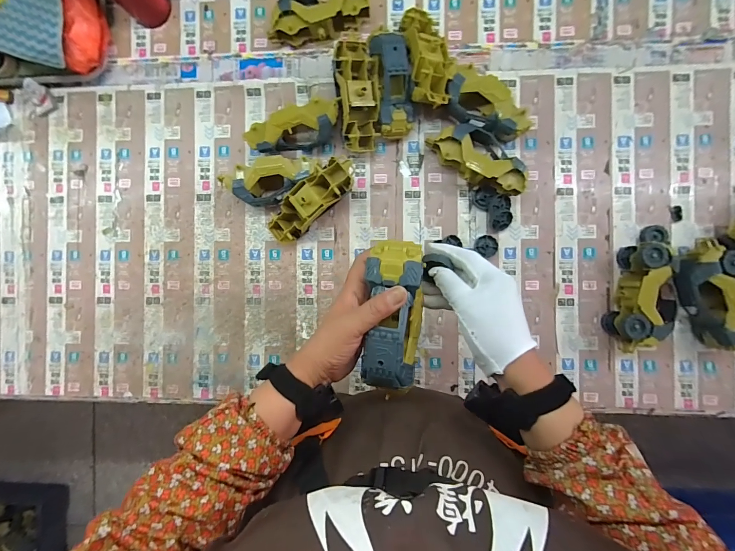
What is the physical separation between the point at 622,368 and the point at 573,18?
0.598 meters

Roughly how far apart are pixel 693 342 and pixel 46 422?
84.61 inches

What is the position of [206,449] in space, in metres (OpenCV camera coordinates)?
(-0.142, 0.153, 0.294)

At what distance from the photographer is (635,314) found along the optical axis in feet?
1.691

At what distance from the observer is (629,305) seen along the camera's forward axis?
53.1 cm

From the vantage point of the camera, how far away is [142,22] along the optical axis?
23.90 inches

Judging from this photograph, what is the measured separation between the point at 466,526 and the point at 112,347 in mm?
680

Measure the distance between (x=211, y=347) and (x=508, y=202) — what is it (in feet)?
1.920

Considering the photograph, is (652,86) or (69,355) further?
(69,355)

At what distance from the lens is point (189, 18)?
617 mm

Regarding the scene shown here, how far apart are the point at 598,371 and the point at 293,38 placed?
0.779 metres

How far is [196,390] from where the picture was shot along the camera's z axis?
0.613 m

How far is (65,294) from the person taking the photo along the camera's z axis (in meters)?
0.635

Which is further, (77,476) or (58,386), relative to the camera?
(77,476)

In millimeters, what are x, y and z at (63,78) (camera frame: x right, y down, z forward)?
(-564, -366, 617)

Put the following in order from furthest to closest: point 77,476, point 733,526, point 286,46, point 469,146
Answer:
point 77,476, point 733,526, point 286,46, point 469,146

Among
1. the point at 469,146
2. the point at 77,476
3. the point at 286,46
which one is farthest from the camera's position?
the point at 77,476

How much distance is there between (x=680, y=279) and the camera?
52.7 centimetres

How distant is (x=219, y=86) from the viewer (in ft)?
1.998

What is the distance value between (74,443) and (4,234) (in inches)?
47.67

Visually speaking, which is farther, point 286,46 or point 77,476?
point 77,476

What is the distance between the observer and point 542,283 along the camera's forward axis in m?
0.576

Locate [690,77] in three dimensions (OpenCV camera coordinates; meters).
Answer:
(0.537, -0.328, 0.556)
